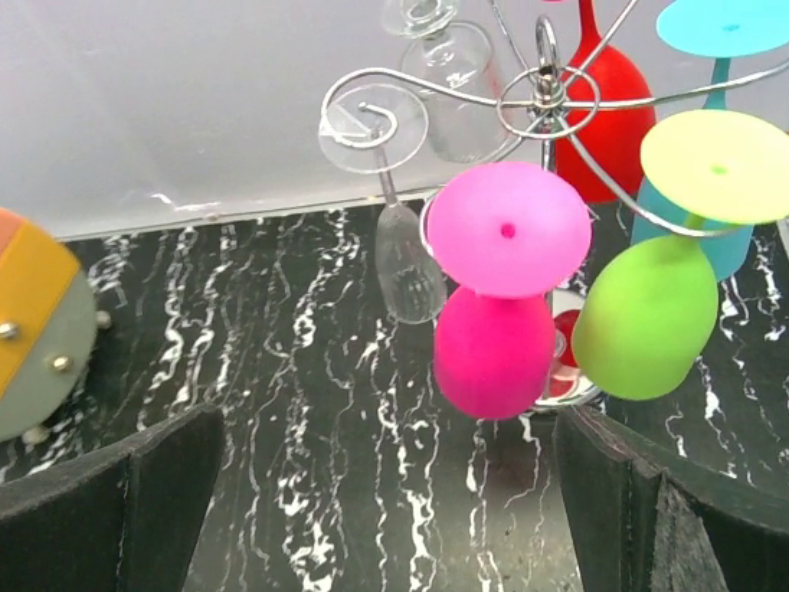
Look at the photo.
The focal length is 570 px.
Operator: Facing the camera, which way do I nudge the pink cup at (493, 344) so it gets nearer the green cup at (645, 323), my right or left?
Options: left | right
Robot: left
Operator: In a mirrored copy of the camera image, which side of the green cup at (645, 323) would the pink cup at (493, 344) appear on: right or left?
Options: left | right
Robot: right
